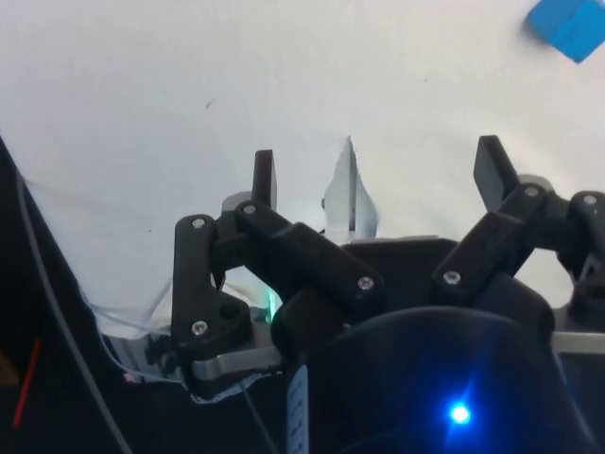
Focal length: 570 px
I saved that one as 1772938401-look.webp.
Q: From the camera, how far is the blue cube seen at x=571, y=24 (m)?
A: 0.506
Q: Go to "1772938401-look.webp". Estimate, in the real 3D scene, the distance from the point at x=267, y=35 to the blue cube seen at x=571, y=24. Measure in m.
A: 0.271
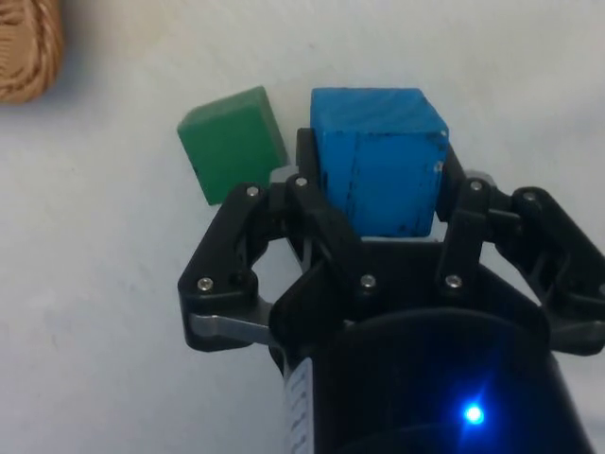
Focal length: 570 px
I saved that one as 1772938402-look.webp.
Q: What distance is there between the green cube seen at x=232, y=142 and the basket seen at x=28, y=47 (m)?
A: 0.112
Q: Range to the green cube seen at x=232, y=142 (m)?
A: 0.324
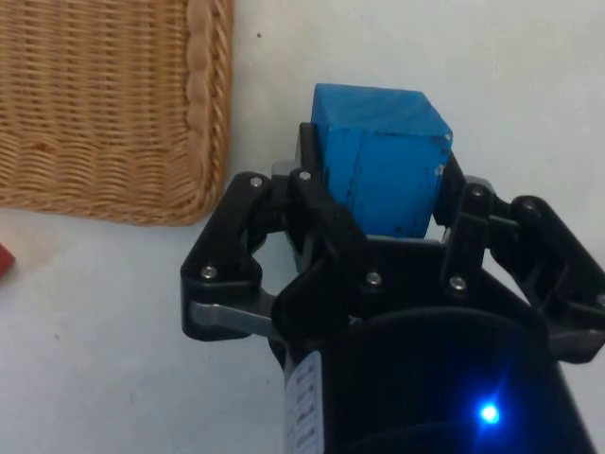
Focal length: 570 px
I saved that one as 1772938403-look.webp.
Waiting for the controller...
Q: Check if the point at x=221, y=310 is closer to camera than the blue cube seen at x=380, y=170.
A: yes
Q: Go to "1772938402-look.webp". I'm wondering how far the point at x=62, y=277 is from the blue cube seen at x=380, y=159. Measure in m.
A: 0.302
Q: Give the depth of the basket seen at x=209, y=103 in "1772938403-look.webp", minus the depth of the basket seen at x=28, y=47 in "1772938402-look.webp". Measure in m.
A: 0.046
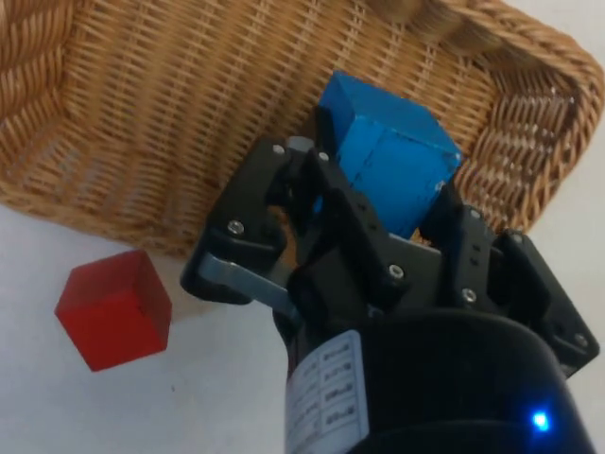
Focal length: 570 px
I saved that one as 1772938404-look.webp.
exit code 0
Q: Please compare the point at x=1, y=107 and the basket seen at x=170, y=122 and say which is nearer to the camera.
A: point at x=1, y=107
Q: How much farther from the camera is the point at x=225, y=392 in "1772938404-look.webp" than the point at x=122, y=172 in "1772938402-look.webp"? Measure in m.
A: 0.060
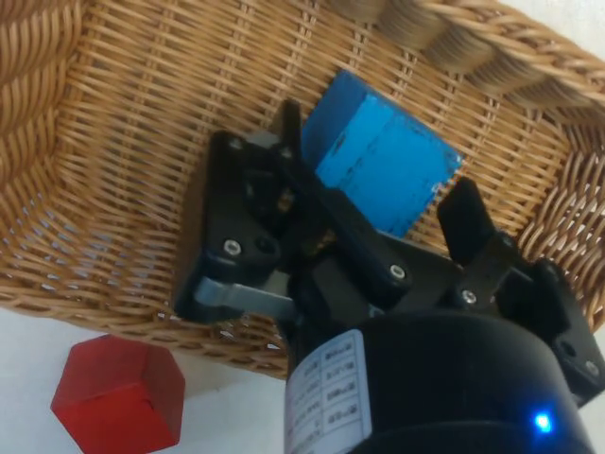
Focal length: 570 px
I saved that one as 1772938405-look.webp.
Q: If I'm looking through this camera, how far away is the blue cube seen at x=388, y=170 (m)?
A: 0.223
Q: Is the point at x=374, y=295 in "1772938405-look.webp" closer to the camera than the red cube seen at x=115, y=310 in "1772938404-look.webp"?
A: yes
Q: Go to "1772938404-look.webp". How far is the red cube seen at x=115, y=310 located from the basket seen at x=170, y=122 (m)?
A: 0.116
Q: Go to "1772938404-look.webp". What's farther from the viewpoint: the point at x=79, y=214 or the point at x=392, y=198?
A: point at x=79, y=214
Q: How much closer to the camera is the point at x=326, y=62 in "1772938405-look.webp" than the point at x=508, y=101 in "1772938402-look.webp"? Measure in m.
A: 0.106
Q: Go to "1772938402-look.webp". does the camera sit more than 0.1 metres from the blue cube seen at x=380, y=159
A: yes
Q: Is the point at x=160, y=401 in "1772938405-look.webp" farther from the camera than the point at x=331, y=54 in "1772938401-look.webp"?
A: no
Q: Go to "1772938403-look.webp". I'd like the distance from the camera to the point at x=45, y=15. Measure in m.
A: 0.362
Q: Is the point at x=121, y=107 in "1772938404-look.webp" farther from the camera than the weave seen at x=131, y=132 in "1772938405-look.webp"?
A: yes
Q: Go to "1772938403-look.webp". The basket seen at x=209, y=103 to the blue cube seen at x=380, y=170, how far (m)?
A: 0.168
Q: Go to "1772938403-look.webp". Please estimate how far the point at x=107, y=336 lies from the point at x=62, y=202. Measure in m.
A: 0.144
